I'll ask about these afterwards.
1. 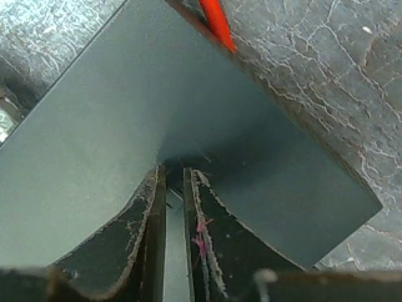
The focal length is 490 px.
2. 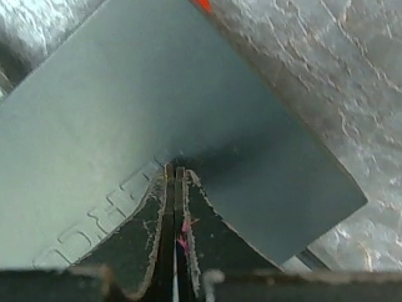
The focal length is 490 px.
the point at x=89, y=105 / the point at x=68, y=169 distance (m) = 0.024
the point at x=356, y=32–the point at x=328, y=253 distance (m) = 0.088
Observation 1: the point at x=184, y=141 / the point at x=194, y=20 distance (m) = 0.037
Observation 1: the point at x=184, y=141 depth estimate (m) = 0.148
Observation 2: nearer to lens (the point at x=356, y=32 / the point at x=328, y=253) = point at x=356, y=32
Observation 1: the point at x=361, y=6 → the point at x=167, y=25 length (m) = 0.069
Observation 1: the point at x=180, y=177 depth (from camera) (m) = 0.153
